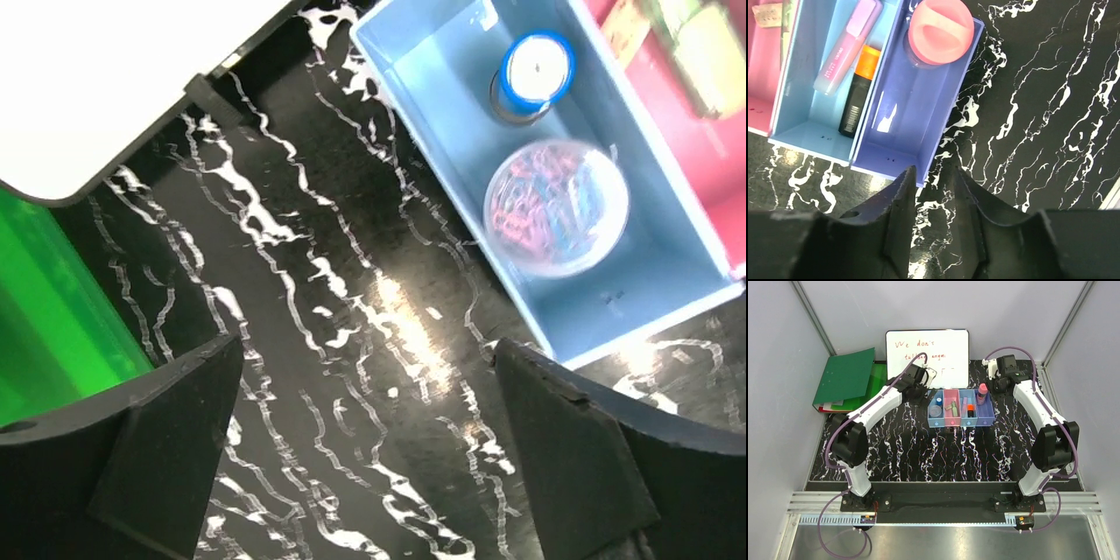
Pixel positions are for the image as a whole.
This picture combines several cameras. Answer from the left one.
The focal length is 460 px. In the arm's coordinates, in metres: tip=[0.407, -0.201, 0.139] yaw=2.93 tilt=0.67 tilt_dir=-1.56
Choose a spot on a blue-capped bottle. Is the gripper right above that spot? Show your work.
Blue-capped bottle: at (533, 72)
Where the gripper would land: (407, 273)
Error right in the image ~ 0.053 m
Error up in the image ~ 0.093 m
Image right, in the arm's axes = (cos(yaw), sin(yaw)) = (cos(2.93), sin(2.93)) = (-0.978, 0.210)
Image up, in the arm's axes = (-sin(yaw), cos(yaw)) = (-0.210, -0.978)
Move = error right * image right + error up * image up = 0.053 * (-0.978, 0.210) + 0.093 * (-0.210, -0.978) = (-0.071, -0.080) m
Target = tip + move = (0.407, -0.201) + (-0.071, -0.080) = (0.336, -0.281) m
Length of the move = sqrt((-0.071)**2 + (-0.080)**2) = 0.107 m
Lined up (within 0.02 m)? 0.107 >= 0.02, so no
